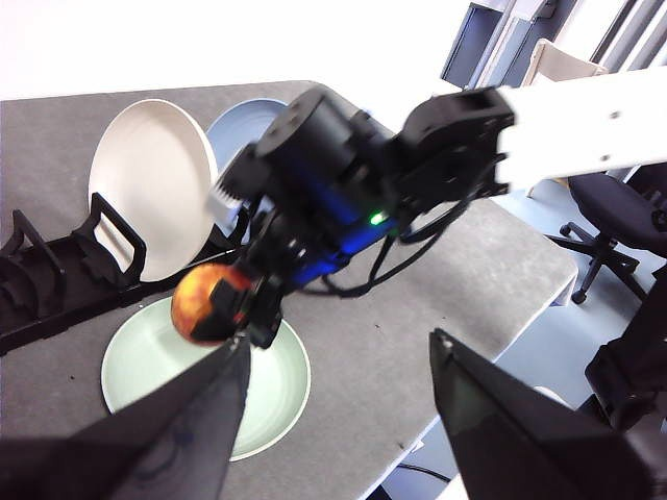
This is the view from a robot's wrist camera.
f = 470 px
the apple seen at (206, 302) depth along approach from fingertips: 177 millimeters
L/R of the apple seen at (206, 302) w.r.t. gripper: left
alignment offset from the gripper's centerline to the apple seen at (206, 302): 92 millimeters left; 76 millimeters down
